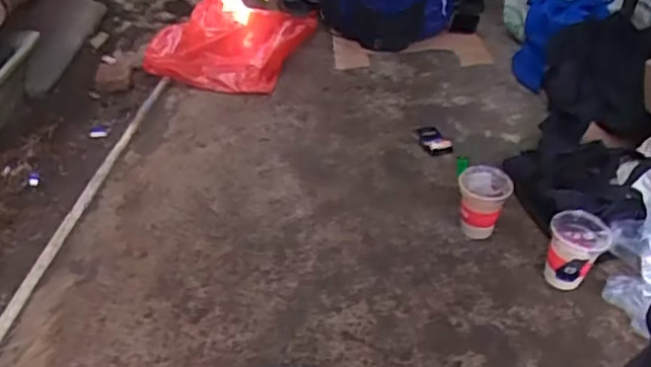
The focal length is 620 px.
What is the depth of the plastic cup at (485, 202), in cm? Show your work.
Edge pixels: (485, 165), (485, 239)
Real size ≈ 13.5 cm
Apparent size = 239 − 165 = 74 px
Distance = focal length × real size / apparent size = 620 × 13.5 / 74 = 113.1 cm
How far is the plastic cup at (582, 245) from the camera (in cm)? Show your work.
Edge pixels: (572, 210), (572, 290)
Real size ≈ 13.2 cm
Apparent size = 290 − 210 = 80 px
Distance = focal length × real size / apparent size = 620 × 13.2 / 80 = 102.3 cm
